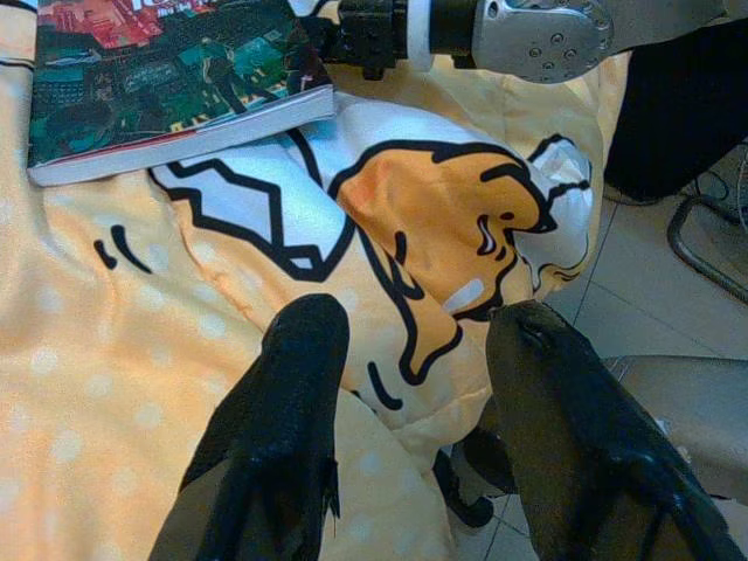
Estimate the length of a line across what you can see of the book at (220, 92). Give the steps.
Physical size ≈ 14.3 cm
Endpoints: (33, 92), (332, 92)
Size in the image = 332 − 33 = 299 px
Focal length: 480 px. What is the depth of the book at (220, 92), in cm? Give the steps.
Distance from the camera = focal length × physical size ÷ size in the image = 480 × 14.3 ÷ 299 = 23.0 cm
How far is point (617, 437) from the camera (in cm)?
6.1
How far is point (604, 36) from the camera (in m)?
0.216
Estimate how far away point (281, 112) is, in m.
0.226
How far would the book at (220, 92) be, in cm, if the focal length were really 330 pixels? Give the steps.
Distance from the camera = focal length × physical size ÷ size in the image = 330 × 14.3 ÷ 299 = 15.8 cm
